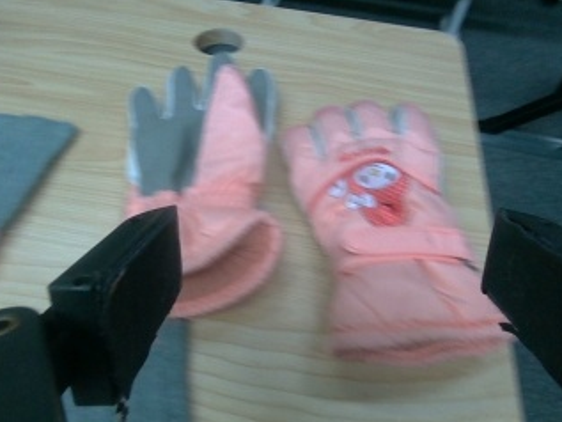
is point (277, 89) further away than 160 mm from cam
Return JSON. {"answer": true}
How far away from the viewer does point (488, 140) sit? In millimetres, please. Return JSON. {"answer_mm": 1163}
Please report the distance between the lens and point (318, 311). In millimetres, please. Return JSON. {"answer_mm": 227}
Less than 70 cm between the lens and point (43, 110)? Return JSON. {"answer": true}
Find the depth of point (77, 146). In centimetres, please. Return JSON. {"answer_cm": 29.7}
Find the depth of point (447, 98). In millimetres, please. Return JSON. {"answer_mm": 348}
